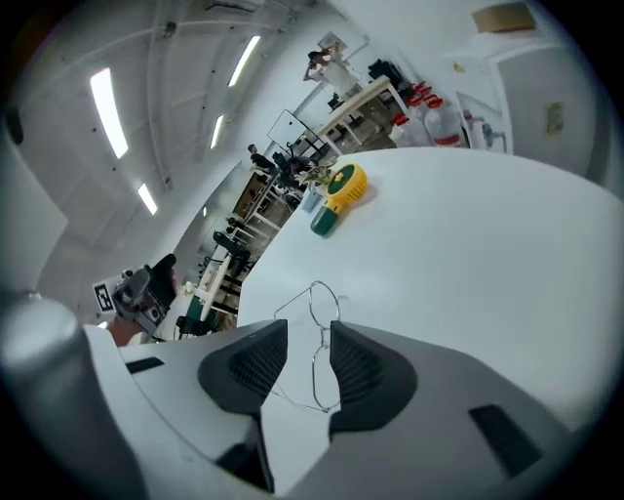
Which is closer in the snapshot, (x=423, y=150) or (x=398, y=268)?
(x=398, y=268)

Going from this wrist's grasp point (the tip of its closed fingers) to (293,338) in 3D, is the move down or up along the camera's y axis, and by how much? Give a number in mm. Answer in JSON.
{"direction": "down", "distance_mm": 81}

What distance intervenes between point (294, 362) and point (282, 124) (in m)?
5.612

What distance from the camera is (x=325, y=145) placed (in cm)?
408.1

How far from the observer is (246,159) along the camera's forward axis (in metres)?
5.136

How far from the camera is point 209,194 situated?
4730 mm

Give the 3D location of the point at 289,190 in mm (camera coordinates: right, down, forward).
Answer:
(-305, -917, 2272)

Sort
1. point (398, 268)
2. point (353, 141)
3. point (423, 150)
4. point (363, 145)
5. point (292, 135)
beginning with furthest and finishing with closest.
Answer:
point (292, 135) → point (353, 141) → point (363, 145) → point (423, 150) → point (398, 268)

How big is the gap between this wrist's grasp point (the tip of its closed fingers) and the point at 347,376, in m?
0.054

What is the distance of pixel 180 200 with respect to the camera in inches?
161.53

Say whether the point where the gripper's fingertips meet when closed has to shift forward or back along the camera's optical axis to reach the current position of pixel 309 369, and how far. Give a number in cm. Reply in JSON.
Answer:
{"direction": "forward", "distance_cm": 4.5}

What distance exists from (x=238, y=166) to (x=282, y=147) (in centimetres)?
201.0

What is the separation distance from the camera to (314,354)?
0.158 m

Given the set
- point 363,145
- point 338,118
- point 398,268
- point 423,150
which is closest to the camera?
point 398,268

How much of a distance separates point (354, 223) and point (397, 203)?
0.071 metres

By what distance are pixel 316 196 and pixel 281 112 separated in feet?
17.219

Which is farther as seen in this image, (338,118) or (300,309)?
(338,118)

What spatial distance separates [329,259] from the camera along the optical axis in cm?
23.2

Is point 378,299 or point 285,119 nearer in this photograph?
point 378,299

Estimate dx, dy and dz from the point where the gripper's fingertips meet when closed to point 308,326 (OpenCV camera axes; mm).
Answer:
(8, 57, 86)

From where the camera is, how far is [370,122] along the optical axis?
2.658m

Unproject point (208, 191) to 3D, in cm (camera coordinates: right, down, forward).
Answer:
(-370.4, -208.7, 469.3)

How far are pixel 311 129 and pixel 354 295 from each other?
209.29 inches

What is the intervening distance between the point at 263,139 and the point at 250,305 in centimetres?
581.5

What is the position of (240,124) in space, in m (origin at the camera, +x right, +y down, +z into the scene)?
(-2.364, -4.316, 4.010)

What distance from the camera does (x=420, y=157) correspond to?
0.569 feet

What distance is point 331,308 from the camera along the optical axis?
0.588 ft
